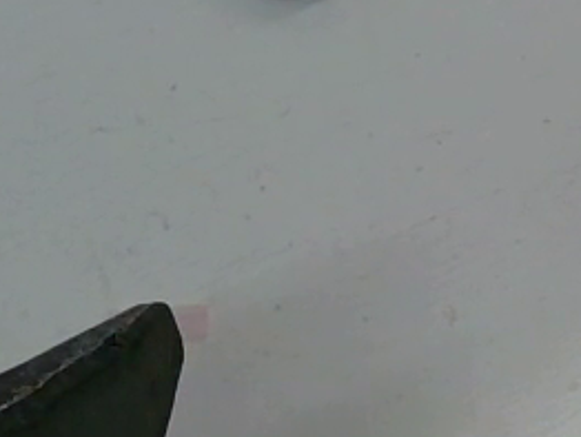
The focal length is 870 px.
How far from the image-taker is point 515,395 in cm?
31.5

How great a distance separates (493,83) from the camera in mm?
367

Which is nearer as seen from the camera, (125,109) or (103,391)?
(103,391)

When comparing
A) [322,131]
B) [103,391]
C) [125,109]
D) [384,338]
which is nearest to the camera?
[103,391]

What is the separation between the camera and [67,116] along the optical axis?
16.40 inches

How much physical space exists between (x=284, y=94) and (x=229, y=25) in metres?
0.05

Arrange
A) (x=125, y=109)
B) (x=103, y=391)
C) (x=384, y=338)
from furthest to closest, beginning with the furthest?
1. (x=125, y=109)
2. (x=384, y=338)
3. (x=103, y=391)

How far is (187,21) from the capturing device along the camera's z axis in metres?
0.42

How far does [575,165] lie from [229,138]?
149mm

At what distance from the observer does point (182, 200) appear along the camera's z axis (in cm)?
38.4

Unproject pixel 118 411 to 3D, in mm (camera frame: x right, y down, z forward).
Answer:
(-24, 28, 132)

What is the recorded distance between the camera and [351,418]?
32.9 centimetres

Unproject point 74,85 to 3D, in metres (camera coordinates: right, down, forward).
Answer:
(-0.097, -0.061, 0.423)

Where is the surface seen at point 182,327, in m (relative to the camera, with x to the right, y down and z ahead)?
(-0.042, 0.044, 0.361)

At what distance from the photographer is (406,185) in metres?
0.36

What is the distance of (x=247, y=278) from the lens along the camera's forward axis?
36.2 cm

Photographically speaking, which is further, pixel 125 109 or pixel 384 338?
pixel 125 109

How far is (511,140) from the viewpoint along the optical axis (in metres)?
0.35

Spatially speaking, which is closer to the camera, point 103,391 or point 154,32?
point 103,391

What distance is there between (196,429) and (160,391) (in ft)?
0.66

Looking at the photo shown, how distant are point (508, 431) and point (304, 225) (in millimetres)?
118

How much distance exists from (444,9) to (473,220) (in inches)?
4.07

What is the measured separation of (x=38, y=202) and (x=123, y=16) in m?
0.10
